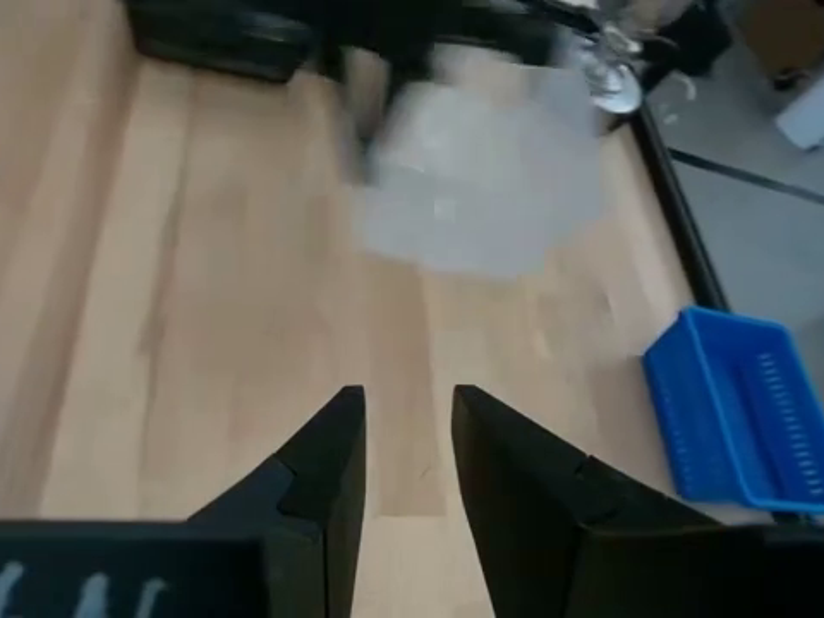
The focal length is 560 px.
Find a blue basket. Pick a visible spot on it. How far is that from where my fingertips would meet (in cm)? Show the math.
Where the fingertips would meet: pixel (407, 407), depth ≈ 10.9 cm
Blue basket: pixel (751, 443), depth ≈ 45.7 cm
Forward = object depth − fingertip depth = 45.7 − 10.9 = 34.8 cm
Right of the fingertips ≈ 31.9 cm
Down from the fingertips ≈ 9.1 cm
Total distance = √(forward² + right² + down²) = √(34.8² + 31.9² + 9.1²) = 48.1 cm
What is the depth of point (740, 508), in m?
0.432
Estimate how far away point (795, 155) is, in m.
2.631
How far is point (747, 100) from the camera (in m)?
2.734
